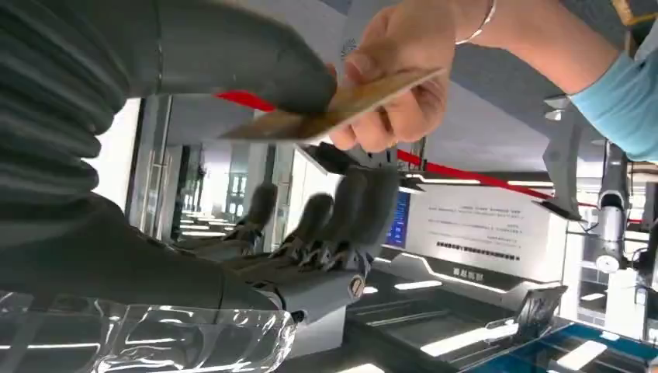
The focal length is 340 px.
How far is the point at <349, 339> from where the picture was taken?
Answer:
165.5 in from the camera.
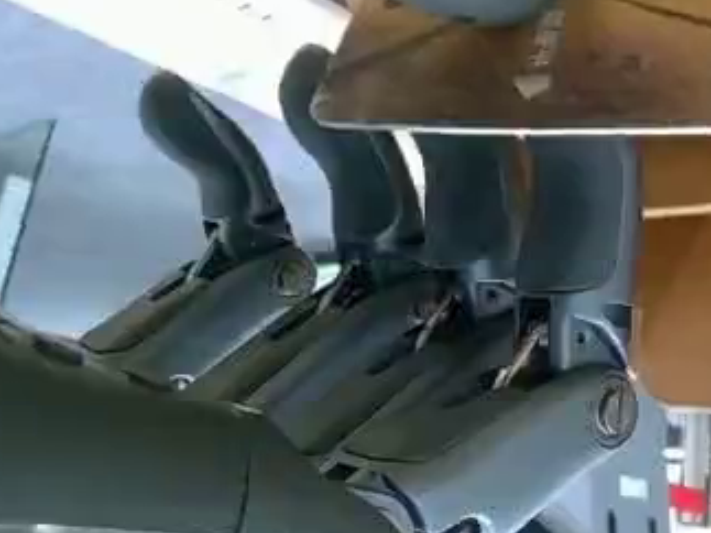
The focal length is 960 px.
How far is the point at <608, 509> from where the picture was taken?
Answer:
54.9 in from the camera.
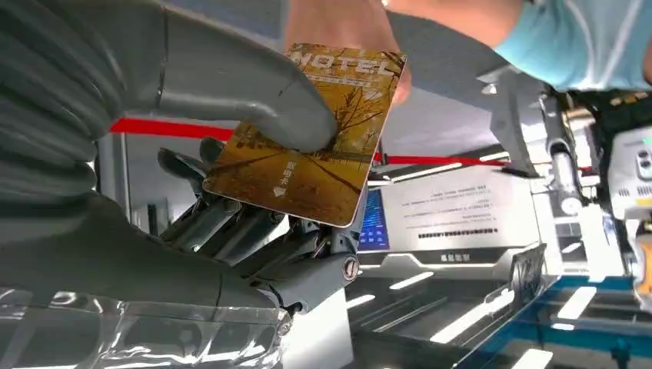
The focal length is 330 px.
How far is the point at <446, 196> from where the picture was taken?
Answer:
288.2 in from the camera.
